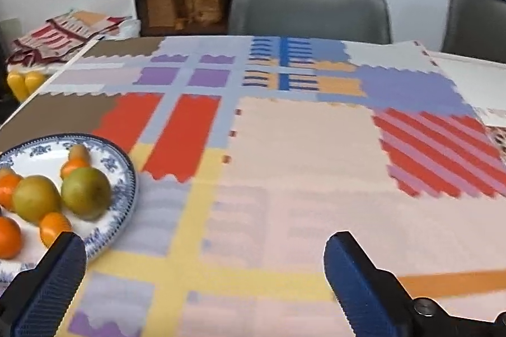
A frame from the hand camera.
**Tell me how far it is between the large yellow-green fruit near (86, 191) and the smaller orange near (2, 236).**
4 inches

**need width of the large yellow-green fruit near (86, 191)**
2 inches

**Okay, the blue-and-white plate versus the large yellow-green fruit near (86, 191): which one's closer to the camera?**
the large yellow-green fruit

**From the camera, how far is the smaller orange near (2, 236)?**
10 inches

